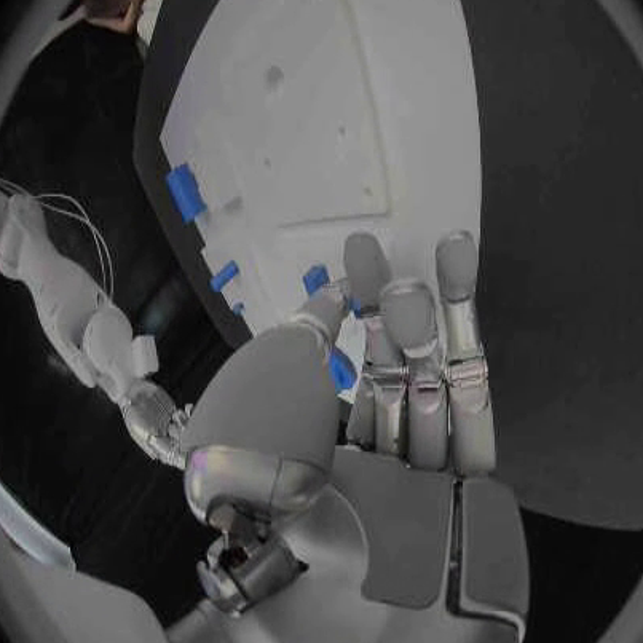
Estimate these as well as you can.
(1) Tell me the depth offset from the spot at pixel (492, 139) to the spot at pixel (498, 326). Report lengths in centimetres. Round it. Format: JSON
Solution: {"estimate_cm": 4}
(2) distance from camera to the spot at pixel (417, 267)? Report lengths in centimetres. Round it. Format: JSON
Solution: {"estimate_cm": 12}
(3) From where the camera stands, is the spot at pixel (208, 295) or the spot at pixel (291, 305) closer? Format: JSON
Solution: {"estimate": "spot at pixel (291, 305)"}
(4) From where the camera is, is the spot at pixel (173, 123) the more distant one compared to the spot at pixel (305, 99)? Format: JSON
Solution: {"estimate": true}
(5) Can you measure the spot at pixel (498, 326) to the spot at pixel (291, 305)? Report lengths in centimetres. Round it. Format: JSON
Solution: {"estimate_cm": 20}
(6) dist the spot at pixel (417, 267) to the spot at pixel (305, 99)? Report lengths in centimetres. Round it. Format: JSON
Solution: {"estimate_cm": 10}
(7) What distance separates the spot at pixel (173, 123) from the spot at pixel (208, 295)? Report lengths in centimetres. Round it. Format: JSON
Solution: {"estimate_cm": 38}
